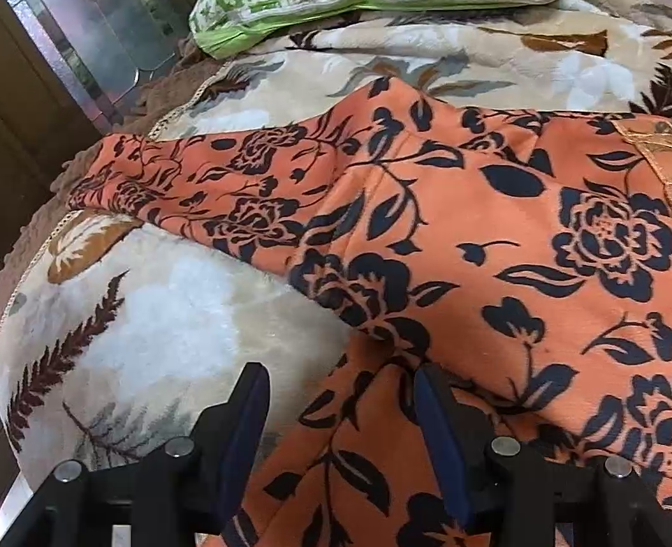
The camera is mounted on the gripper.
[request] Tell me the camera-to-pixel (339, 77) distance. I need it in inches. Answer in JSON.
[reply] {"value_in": 14}
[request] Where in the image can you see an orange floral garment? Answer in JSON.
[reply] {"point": [555, 303]}
